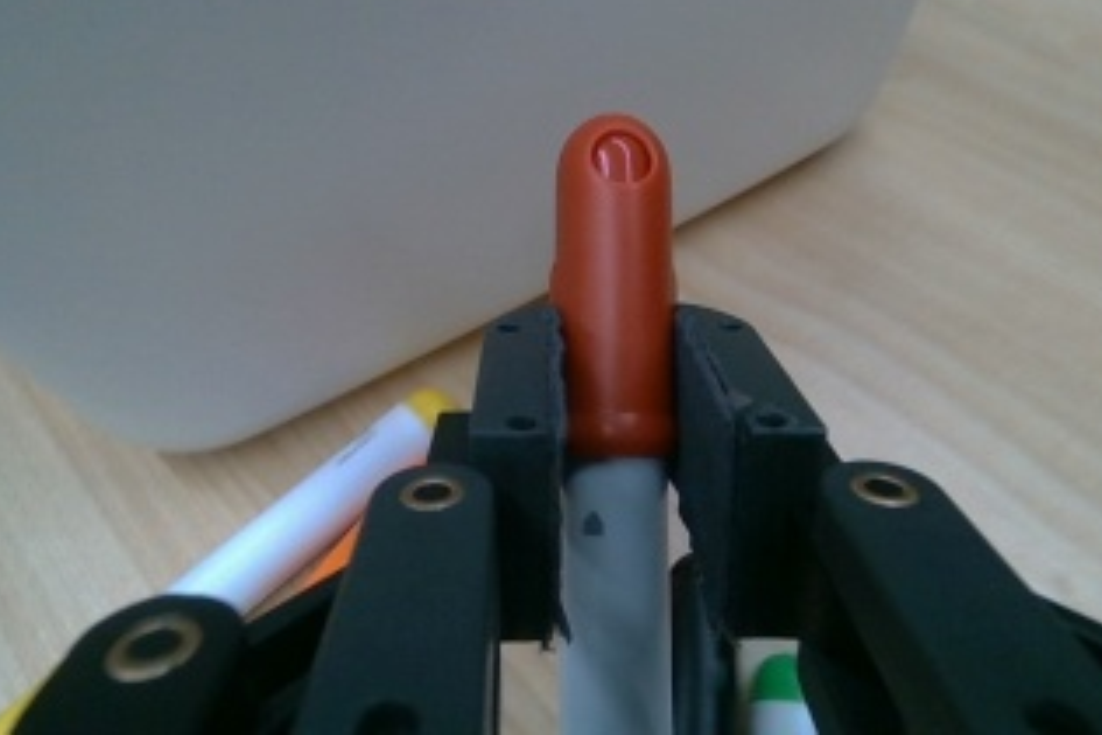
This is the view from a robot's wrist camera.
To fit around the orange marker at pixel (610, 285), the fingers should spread 1.8 cm.
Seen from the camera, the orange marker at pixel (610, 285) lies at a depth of 10.3 cm.
